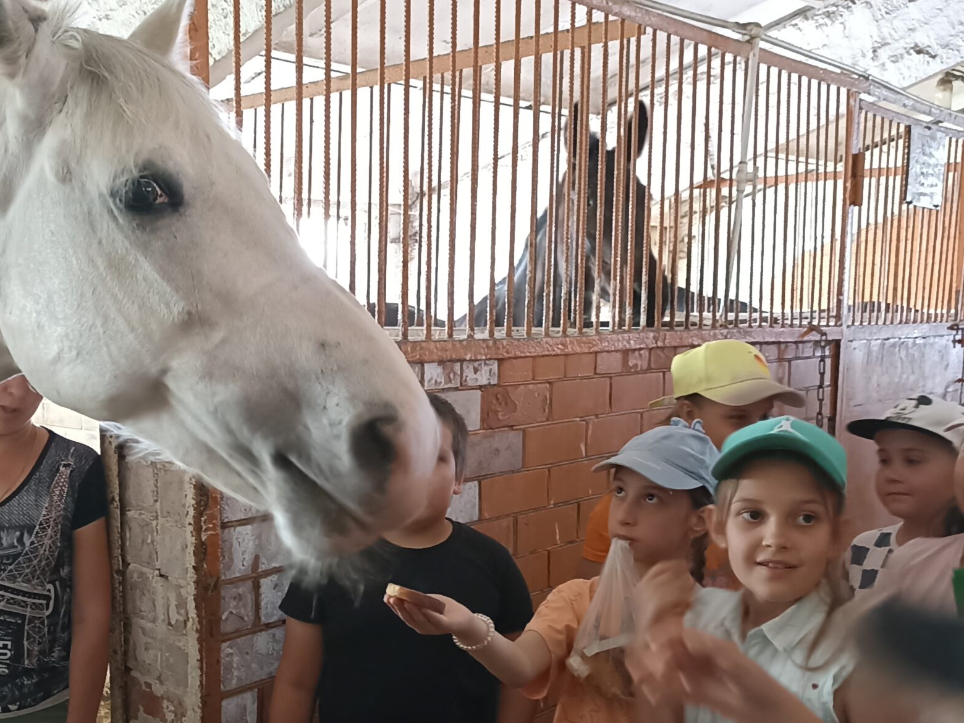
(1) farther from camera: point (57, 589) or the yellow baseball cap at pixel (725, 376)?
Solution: the yellow baseball cap at pixel (725, 376)
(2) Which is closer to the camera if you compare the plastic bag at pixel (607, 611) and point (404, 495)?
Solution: point (404, 495)
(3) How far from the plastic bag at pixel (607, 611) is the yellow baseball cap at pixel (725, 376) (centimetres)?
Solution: approx. 78.1 centimetres
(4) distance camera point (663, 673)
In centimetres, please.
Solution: approx. 87.3 centimetres
